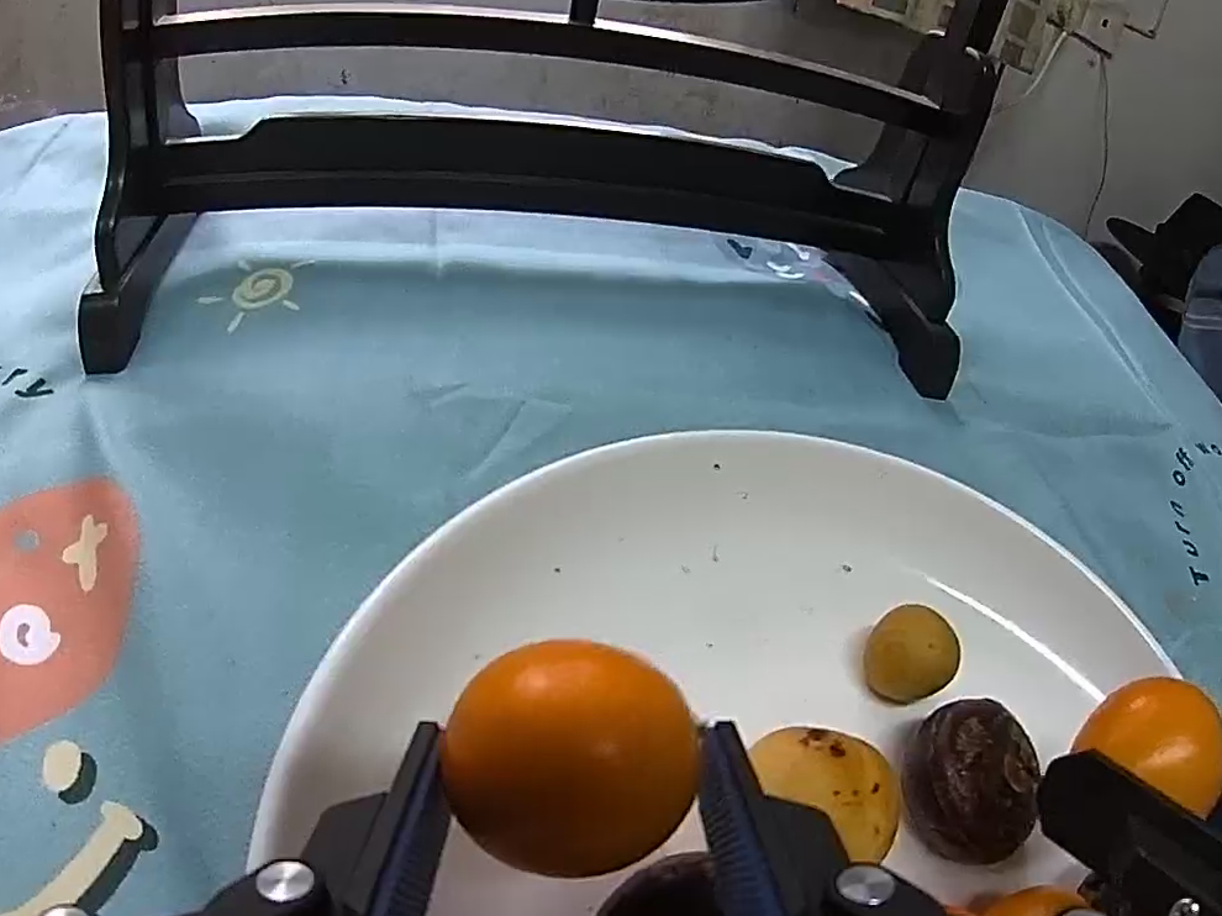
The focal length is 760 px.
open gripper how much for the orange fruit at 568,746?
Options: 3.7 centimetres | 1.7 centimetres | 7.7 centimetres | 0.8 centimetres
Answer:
3.7 centimetres
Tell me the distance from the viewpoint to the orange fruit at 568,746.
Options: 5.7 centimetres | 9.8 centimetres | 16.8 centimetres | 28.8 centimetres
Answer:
9.8 centimetres
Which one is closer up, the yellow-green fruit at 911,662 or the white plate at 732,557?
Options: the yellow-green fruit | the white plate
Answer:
the yellow-green fruit
